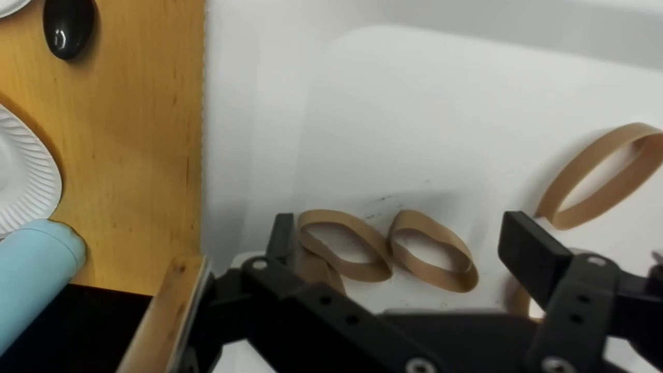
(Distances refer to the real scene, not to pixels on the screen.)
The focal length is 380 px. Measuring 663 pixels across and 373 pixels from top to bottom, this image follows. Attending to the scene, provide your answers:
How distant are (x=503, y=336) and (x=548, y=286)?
0.165 feet

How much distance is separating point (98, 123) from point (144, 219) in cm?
10.2

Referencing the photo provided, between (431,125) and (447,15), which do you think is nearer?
(447,15)

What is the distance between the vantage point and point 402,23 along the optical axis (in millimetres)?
144

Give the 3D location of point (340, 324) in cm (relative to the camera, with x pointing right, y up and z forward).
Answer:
(0.2, -3.0, 8.2)

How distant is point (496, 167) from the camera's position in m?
0.17

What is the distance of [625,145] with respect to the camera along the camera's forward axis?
0.513ft

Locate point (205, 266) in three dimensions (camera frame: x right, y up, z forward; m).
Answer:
(-0.038, -0.024, 0.115)

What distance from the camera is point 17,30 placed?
300mm

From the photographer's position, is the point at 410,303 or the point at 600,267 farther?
the point at 410,303

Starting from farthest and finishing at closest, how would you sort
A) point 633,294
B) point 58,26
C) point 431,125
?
1. point 58,26
2. point 431,125
3. point 633,294

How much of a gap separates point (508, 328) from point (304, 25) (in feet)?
0.40

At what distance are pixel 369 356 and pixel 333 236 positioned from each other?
120mm

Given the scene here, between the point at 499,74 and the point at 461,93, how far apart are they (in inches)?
0.61

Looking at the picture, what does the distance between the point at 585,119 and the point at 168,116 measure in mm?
302

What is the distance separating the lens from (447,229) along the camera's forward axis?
0.19 m

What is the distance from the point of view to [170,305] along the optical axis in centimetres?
9.7

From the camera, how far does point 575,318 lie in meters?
0.08

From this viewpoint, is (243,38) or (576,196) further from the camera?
(576,196)

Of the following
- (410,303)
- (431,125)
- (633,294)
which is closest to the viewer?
(633,294)

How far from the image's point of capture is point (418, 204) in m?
0.18

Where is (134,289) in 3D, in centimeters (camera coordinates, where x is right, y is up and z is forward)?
(-22.1, -11.7, 42.9)

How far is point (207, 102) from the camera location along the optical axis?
0.16 metres
